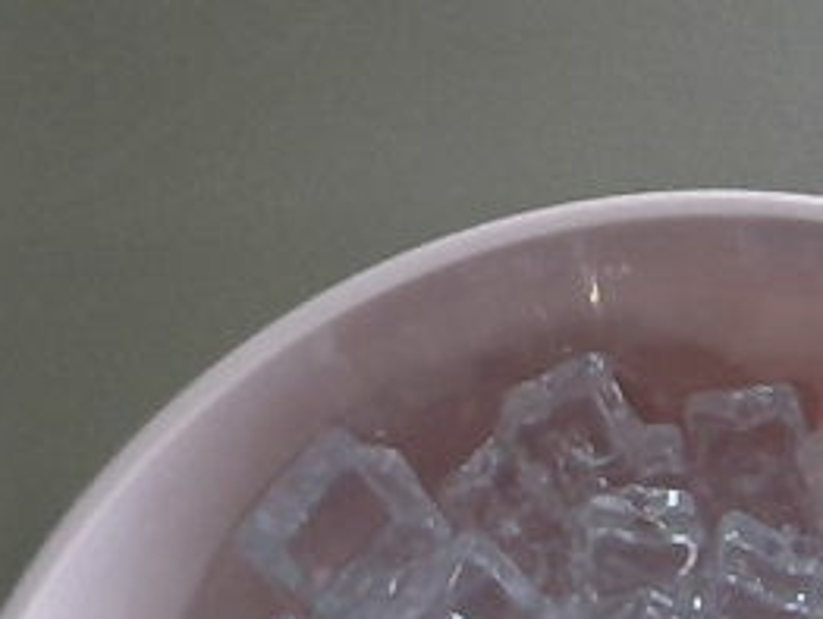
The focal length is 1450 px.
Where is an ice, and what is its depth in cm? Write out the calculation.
Pixel: (347, 520)
Opposite edges: (283, 591), (404, 463)
Apparent size = √((404 - 283)² + (591 - 463)²) = 176 px
Actual size ≈ 2.8 cm
Distance from the camera = focal length · actual size / apparent size = 1450 · 2.8 / 176 = 23.1 cm
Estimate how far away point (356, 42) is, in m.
0.290
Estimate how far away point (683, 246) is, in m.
0.194
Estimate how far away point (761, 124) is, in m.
0.285
